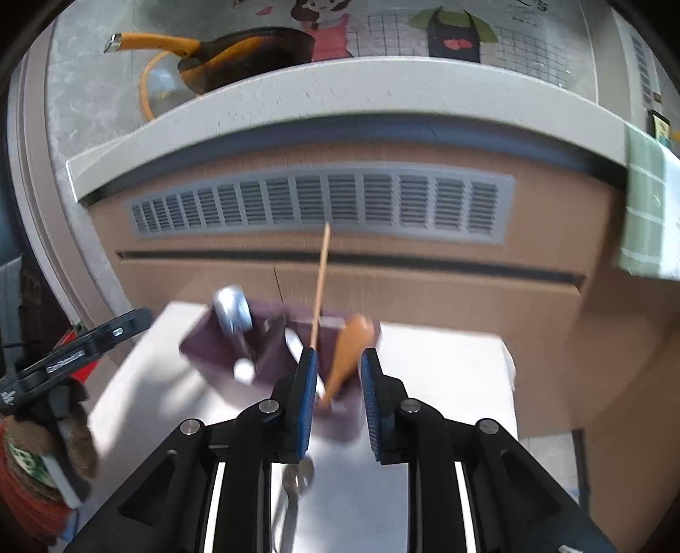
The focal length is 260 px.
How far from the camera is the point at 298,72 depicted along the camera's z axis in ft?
0.579

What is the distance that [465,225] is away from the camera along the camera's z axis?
25.4 centimetres

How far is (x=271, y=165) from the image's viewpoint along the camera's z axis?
265 mm

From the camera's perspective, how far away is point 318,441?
243 mm

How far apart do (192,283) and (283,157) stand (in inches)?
11.56

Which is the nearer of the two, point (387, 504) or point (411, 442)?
point (411, 442)

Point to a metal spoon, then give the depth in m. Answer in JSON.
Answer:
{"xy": [295, 489], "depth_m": 0.201}

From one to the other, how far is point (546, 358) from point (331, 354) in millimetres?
373

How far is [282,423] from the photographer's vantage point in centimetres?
7.1

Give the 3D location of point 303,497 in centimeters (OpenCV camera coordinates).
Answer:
(-3.4, 20.3, 19.4)

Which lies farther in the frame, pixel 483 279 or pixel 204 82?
pixel 204 82

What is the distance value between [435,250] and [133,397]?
0.473 meters

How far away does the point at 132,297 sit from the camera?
1.728 ft

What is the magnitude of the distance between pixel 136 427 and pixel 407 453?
1.240 feet

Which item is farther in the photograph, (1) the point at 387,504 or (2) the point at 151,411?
(2) the point at 151,411

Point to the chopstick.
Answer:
(319, 280)

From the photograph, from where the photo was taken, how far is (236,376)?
200 millimetres

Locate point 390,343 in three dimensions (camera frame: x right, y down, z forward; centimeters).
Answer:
(7.0, 7.4, 34.0)

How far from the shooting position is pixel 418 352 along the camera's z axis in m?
0.324
